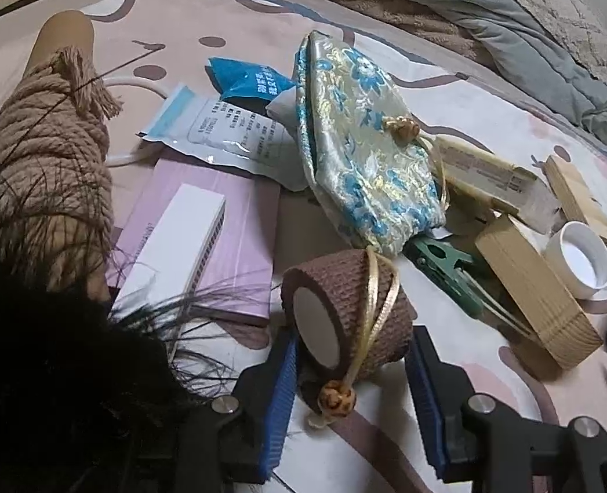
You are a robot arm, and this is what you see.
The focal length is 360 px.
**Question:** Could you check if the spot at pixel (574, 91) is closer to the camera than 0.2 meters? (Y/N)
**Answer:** N

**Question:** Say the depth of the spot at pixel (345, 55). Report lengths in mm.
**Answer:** Close to 149 millimeters.

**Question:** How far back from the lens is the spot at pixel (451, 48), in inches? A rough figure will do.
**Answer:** I'd estimate 21 inches.

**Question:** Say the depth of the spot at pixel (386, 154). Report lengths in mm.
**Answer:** Estimated at 163 millimeters.

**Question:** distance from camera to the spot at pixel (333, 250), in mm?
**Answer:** Roughly 158 millimeters.

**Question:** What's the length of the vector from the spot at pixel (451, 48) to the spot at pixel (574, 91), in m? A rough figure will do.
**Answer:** Best guess: 0.26 meters.

